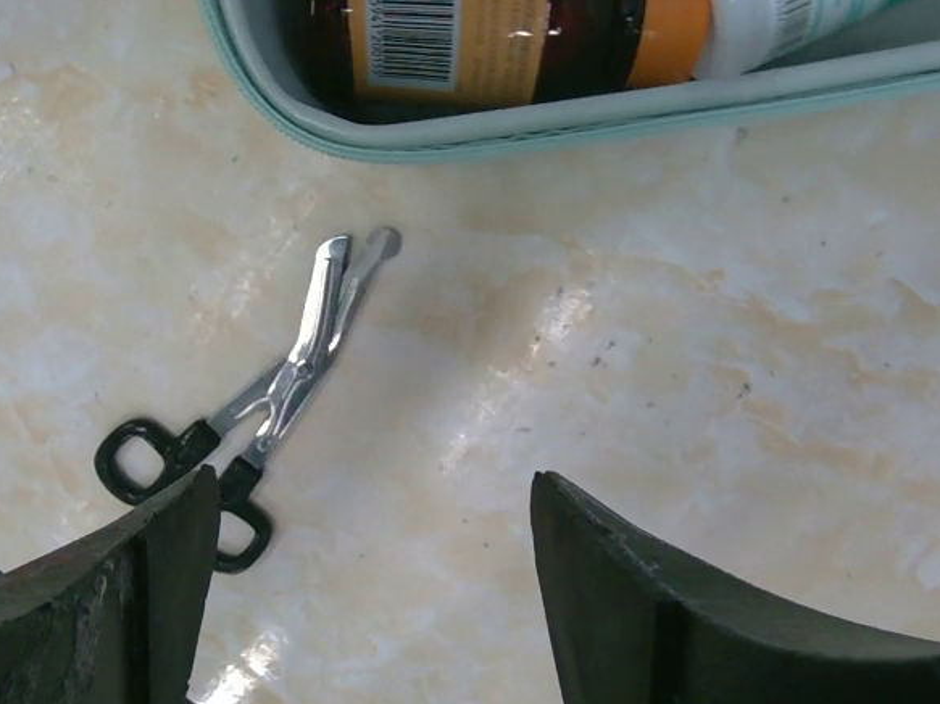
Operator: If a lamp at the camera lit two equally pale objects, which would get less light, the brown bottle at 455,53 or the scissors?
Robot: the scissors
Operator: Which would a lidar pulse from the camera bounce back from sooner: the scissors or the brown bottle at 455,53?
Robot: the brown bottle
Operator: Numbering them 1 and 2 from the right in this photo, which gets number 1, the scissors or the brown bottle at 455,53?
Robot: the brown bottle
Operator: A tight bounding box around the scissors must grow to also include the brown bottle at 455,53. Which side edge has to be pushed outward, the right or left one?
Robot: right
